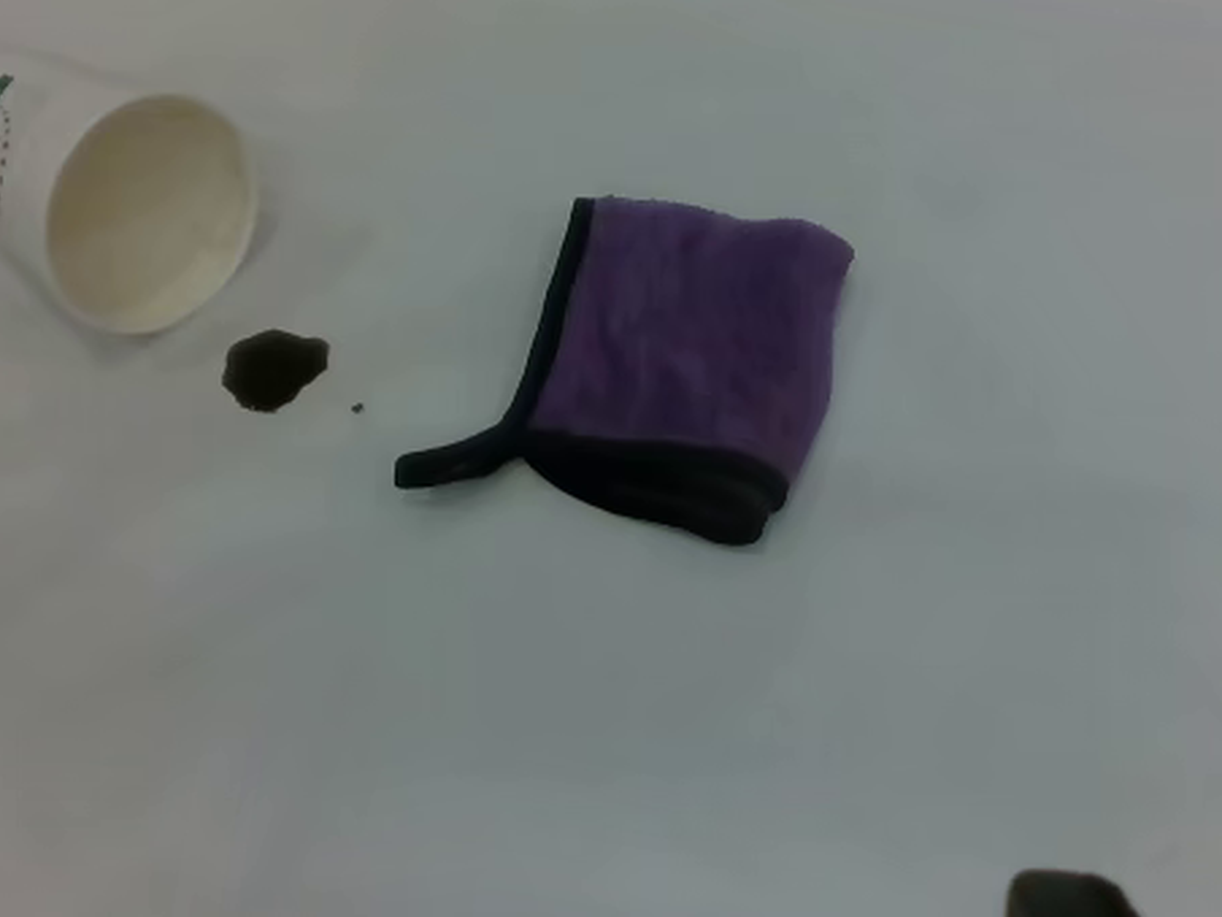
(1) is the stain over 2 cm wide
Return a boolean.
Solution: true
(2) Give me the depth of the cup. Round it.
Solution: 60 cm
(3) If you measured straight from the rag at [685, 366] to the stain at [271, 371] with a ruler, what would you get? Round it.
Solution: 16 cm
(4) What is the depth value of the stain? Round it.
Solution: 61 cm
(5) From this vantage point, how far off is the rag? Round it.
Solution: 58 cm
